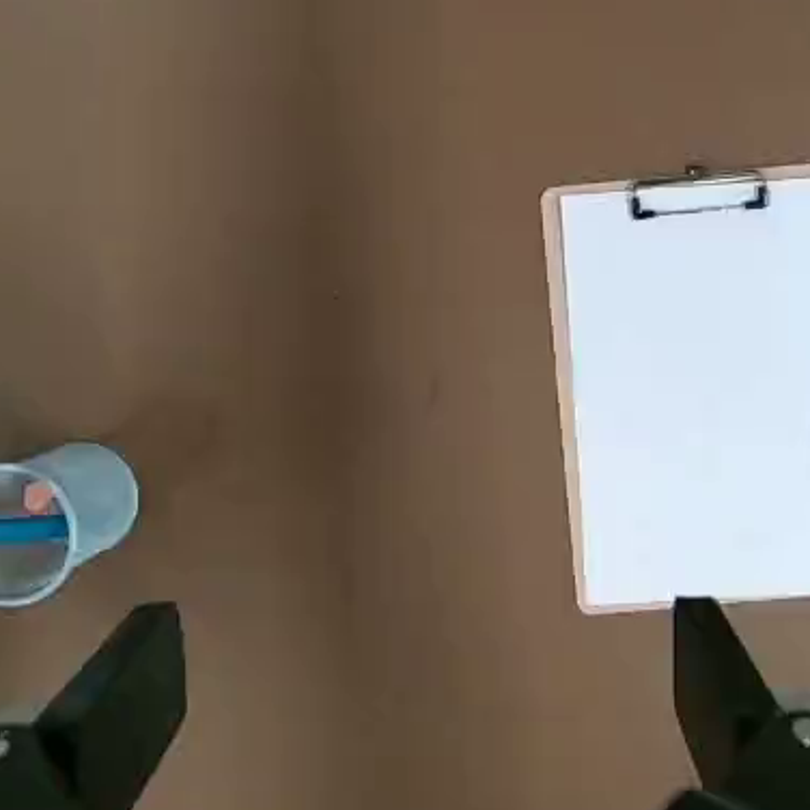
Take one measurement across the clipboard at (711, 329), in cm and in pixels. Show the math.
Real size ≈ 31.3 cm
Edge pixels: (698, 168), (733, 600)
Apparent size = √((733 - 698)² + (600 - 168)²) = 433 px
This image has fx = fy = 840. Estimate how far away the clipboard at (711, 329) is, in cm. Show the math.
Distance = focal length · real size / apparent size = 840 · 31.3 / 433 = 60.7 cm
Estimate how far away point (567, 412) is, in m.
0.603
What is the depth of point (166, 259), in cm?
61.0
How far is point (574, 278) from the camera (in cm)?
60.0
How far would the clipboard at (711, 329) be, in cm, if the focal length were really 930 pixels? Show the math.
Distance = focal length · real size / apparent size = 930 · 31.3 / 433 = 67.2 cm
